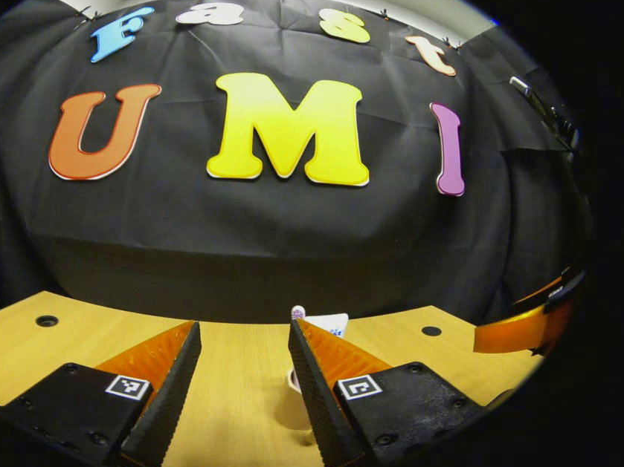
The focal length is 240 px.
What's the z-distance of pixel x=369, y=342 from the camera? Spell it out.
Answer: forty-three centimetres
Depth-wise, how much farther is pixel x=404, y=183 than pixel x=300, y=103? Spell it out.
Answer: nine centimetres
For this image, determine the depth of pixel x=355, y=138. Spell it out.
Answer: fifty centimetres
